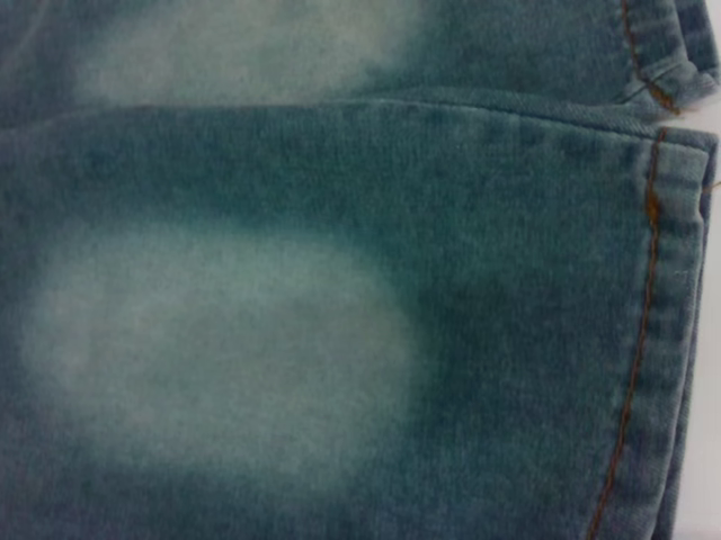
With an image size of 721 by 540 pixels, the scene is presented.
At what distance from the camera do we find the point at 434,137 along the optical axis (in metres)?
0.239

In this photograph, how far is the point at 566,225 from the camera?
22.8 cm

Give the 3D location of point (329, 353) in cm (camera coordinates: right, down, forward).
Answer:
(-1.4, 3.0, 25.0)

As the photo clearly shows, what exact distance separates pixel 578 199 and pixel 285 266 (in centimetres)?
11.0

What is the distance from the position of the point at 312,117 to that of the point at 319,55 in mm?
49

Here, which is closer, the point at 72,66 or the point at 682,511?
the point at 682,511

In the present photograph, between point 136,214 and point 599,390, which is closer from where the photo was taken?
point 599,390

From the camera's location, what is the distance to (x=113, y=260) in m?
0.289

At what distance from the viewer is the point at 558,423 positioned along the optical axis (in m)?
0.215

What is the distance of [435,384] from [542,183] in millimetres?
77

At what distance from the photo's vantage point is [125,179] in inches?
11.04

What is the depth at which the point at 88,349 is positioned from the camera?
0.287 metres

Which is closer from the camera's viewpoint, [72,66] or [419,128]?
[419,128]

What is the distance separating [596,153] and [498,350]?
73mm

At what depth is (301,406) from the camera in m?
0.247

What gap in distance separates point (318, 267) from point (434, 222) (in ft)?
0.158

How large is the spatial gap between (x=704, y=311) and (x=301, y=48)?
0.187m

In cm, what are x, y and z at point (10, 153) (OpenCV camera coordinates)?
(-15.5, -5.1, 29.8)

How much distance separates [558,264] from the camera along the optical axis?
0.227 m

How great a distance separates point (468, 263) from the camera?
0.777 ft

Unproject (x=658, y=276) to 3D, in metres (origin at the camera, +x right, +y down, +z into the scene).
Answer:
(0.092, 0.001, 0.217)
